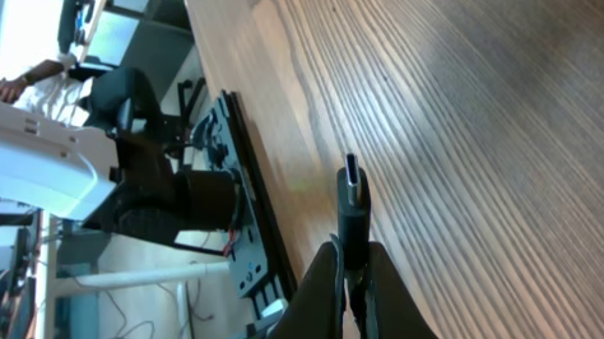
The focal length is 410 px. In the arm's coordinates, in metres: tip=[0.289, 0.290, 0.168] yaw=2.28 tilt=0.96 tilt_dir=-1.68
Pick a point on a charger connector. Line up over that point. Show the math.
Charger connector: at (352, 195)
Where the gripper would land: (588, 227)
Offset right in the image ≈ 0.005 m, ignoring height (the point only appears left of the landing spot because of the viewpoint)
Offset up in the image ≈ 0.015 m
Image right, in the arm's axes = (cos(yaw), sin(yaw)) = (cos(2.28), sin(2.28)) = (-0.651, 0.759)
Image up, in the arm's axes = (-sin(yaw), cos(yaw)) = (-0.759, -0.651)
Move = offset right * image right + offset up * image up = 0.005 * (-0.651, 0.759) + 0.015 * (-0.759, -0.651) = (-0.015, -0.006) m
New position = tip + move = (0.289, 0.290) + (-0.015, -0.006) = (0.274, 0.284) m
Length of the move = sqrt((-0.015)^2 + (-0.006)^2) = 0.016 m
Lined up already (within 0.02 m)? 0.016 < 0.02, so yes
